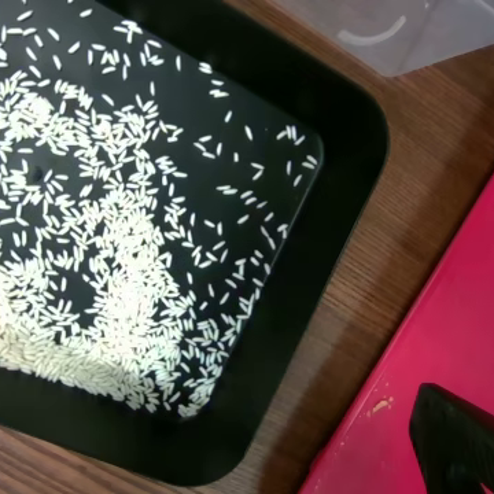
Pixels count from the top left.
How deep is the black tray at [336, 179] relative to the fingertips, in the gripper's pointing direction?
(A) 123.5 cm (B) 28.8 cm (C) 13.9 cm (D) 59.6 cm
(C) 13.9 cm
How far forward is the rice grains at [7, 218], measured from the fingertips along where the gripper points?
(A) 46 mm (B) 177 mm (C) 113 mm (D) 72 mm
(C) 113 mm
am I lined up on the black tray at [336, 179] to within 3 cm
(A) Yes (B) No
(B) No
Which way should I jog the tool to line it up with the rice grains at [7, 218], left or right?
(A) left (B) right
(A) left
